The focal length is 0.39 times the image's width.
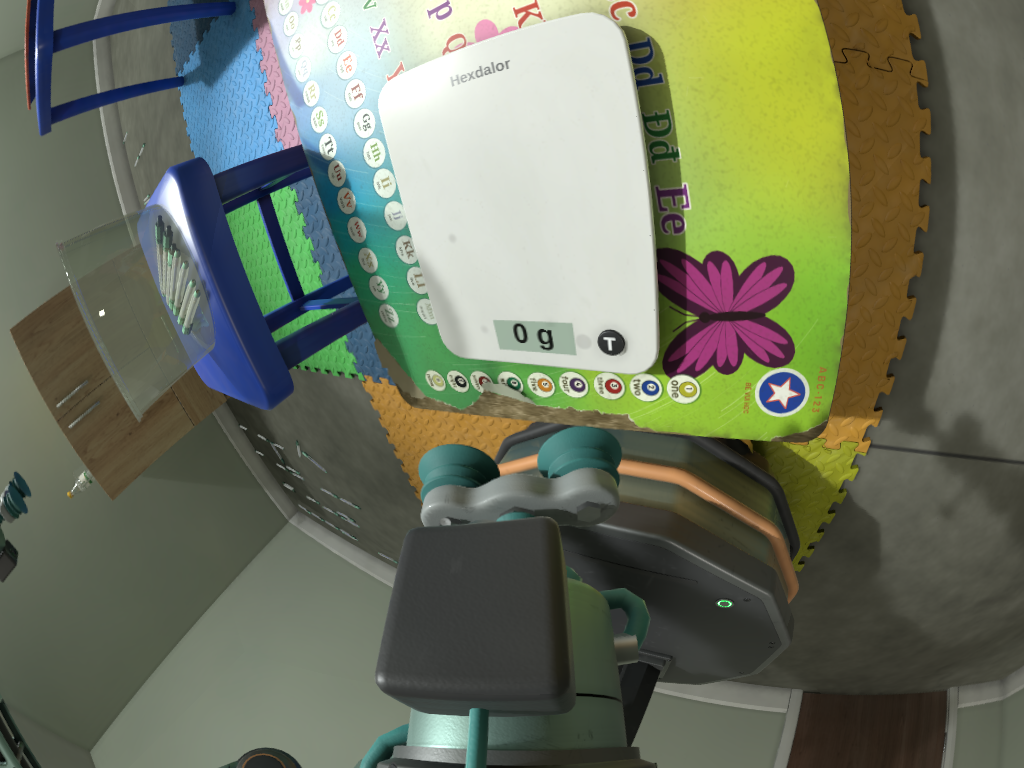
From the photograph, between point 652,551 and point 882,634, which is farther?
point 882,634

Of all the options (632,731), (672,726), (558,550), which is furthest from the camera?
(672,726)

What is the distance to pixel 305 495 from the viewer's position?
189.3 centimetres

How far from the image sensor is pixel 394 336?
369 mm

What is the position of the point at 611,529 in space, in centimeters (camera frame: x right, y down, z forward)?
(9.5, 14.0, 35.4)

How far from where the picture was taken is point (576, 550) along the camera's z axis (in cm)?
40.2

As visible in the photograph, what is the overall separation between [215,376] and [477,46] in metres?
0.467

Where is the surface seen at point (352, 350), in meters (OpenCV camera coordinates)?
(-0.362, -0.076, 0.847)

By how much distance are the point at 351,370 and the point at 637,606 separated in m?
0.912

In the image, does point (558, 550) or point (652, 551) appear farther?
point (652, 551)

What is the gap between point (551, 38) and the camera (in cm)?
15.0

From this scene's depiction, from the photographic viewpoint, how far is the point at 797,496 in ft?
1.683

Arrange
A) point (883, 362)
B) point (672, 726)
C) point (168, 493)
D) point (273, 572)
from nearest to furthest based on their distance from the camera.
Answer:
1. point (883, 362)
2. point (672, 726)
3. point (168, 493)
4. point (273, 572)

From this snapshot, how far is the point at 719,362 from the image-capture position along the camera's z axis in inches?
9.16

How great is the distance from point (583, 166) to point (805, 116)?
0.127 metres

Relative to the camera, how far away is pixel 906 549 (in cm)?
44.0

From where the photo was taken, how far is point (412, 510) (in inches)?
48.13

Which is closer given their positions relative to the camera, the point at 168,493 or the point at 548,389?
the point at 548,389

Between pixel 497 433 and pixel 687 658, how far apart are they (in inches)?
21.00

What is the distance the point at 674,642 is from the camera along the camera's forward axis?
44.3 centimetres

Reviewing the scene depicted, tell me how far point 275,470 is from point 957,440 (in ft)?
8.695

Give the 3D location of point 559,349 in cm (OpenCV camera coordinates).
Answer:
(3.2, -2.3, 26.6)

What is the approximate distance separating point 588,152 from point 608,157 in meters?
0.011
